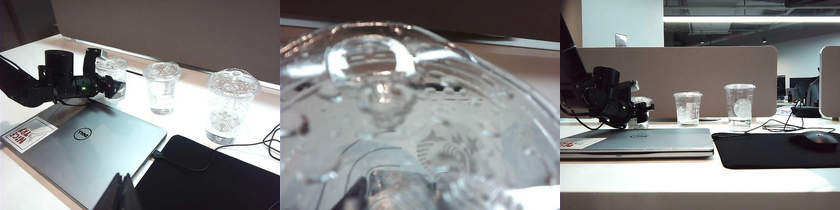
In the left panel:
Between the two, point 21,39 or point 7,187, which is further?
point 21,39

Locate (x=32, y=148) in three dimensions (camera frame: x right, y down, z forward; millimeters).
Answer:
(-237, 95, 431)

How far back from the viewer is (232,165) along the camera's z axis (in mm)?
396

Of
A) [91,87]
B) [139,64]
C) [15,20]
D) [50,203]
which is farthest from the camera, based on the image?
[15,20]

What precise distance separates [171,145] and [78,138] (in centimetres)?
20.9

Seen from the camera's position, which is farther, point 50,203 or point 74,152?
point 74,152

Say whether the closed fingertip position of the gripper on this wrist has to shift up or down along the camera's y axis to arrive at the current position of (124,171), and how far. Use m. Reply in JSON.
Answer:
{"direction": "down", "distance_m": 0.089}

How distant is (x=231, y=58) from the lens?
0.652 m

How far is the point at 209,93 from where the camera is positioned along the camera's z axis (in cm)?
39.9

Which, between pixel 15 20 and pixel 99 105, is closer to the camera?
pixel 99 105

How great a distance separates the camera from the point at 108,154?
0.409 m

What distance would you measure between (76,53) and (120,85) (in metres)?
0.501

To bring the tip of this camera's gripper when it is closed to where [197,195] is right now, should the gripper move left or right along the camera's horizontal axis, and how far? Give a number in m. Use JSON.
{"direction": "right", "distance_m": 0.105}

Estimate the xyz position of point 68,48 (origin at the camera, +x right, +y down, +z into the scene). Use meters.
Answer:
(-0.377, -0.284, 1.012)

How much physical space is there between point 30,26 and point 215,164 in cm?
202.0

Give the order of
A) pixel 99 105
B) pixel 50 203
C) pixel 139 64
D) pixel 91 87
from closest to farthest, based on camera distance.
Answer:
pixel 50 203
pixel 91 87
pixel 99 105
pixel 139 64

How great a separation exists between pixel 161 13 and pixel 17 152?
606 millimetres

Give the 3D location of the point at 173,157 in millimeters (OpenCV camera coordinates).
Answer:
(65, 111, 415)

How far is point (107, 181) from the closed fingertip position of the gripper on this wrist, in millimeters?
288

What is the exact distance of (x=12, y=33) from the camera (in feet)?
5.705

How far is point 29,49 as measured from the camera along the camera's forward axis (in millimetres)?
1013

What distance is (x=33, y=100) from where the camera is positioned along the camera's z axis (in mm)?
418

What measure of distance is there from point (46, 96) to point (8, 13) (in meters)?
1.691

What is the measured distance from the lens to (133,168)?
0.380 meters

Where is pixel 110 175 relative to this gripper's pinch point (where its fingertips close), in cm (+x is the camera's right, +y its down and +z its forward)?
(-5.1, 9.4, 27.4)

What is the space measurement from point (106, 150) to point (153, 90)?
18.3cm

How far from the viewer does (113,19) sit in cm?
84.6
